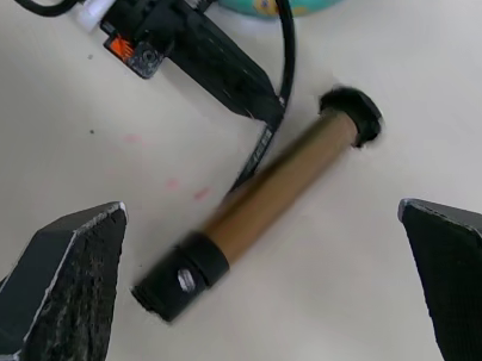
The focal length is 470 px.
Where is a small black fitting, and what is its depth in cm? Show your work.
Position in the image: (346, 100)
Edges: (331, 90), (376, 136)
Size in the image = sqrt((376 - 331)^2 + (136 - 90)^2) = 64 px
Physical size: about 4.3 cm
Distance = focal length * physical size / size in the image = 470 * 4.3 / 64 = 31.6 cm
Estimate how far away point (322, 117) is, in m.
0.31
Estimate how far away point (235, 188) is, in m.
0.29
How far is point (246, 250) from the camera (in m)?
0.27
